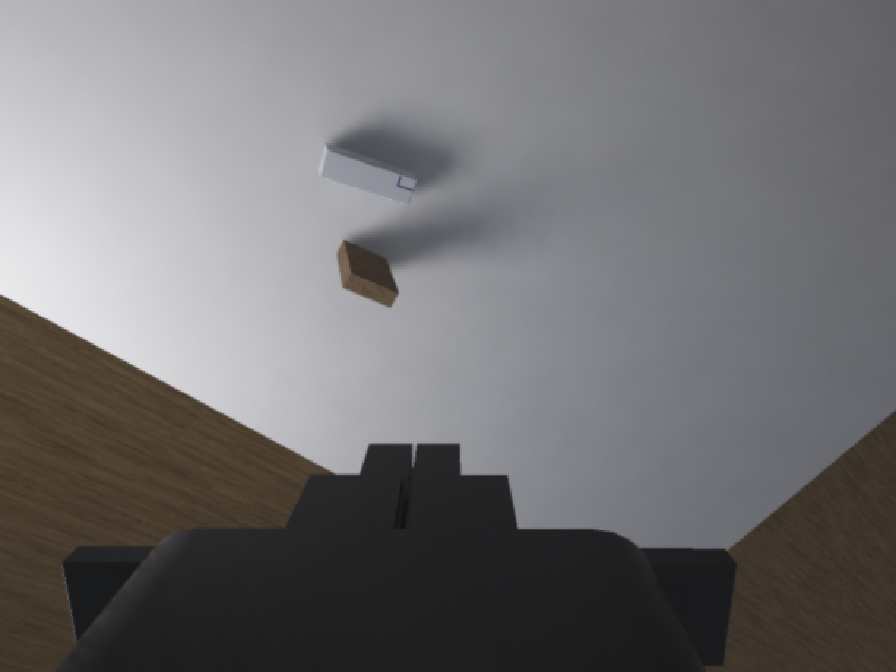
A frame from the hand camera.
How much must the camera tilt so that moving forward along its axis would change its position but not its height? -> 59 deg
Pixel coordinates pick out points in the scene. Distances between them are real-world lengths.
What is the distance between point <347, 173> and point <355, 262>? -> 7.2 centimetres
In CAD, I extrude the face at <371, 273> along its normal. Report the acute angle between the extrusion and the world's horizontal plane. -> 1 deg
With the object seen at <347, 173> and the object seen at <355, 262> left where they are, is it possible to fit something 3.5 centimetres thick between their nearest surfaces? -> yes
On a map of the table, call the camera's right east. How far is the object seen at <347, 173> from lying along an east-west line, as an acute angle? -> 21 deg
